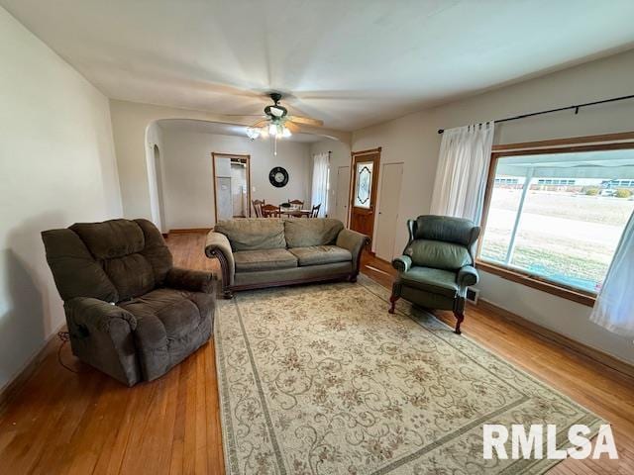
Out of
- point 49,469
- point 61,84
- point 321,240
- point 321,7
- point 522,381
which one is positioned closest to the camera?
point 49,469

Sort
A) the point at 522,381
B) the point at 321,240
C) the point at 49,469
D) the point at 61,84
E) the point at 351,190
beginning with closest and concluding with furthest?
the point at 49,469 < the point at 522,381 < the point at 61,84 < the point at 321,240 < the point at 351,190

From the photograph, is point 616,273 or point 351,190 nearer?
point 616,273

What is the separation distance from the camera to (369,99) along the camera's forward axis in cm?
333

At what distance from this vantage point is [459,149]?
3.22 metres

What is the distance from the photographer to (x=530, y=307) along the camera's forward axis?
2.71 m

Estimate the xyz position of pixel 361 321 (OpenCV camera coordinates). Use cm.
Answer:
(47, 89, 266)

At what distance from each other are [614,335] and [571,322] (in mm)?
287

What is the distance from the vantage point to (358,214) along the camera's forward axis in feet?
18.2

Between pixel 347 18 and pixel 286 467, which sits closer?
pixel 286 467

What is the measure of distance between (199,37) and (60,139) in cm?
162

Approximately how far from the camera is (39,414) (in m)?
1.50

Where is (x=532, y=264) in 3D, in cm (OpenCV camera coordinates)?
(240, 30, 280)

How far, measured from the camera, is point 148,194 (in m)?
3.91

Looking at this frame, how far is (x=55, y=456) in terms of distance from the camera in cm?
127

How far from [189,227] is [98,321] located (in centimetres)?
570

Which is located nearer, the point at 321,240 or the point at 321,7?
the point at 321,7

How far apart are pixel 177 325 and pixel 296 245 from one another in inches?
86.0

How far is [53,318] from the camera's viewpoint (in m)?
2.21

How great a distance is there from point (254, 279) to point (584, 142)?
3.59m

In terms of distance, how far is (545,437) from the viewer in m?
1.51

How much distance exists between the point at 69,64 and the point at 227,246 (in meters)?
2.39

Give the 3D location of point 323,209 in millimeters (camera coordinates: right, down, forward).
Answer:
(178, -778, 6922)
